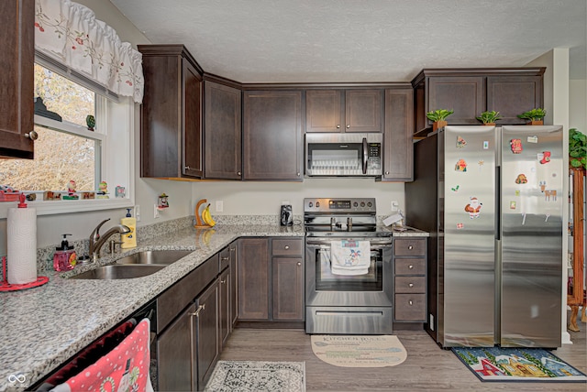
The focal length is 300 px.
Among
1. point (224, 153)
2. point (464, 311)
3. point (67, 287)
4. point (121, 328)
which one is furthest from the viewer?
point (224, 153)

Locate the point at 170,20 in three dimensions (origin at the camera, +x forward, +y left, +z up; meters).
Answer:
(2.08, 0.85, 1.21)

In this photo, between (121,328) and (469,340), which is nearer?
(121,328)

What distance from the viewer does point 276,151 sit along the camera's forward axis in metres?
3.12

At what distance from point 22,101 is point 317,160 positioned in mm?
2408

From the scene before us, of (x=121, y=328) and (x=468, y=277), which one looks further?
(x=468, y=277)

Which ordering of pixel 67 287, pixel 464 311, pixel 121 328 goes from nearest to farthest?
pixel 121 328
pixel 67 287
pixel 464 311

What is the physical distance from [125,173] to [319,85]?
6.52ft

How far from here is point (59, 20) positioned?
4.78 feet

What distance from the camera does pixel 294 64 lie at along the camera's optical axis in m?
2.75

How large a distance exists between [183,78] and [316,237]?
5.74ft

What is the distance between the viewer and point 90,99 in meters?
1.97

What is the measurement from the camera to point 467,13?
1.98m

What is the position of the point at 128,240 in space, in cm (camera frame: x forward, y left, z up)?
(201, 110, -30)

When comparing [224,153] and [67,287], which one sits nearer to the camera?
[67,287]

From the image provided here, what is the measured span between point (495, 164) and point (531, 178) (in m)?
0.30

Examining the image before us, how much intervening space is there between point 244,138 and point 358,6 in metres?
1.63

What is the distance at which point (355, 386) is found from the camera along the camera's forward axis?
202 cm

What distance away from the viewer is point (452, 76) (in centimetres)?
281

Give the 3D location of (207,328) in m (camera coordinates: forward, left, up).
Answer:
(1.89, 0.54, -0.83)

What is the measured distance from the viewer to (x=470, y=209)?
2.42 metres

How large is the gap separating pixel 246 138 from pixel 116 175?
132cm

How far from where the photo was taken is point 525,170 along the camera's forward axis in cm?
241
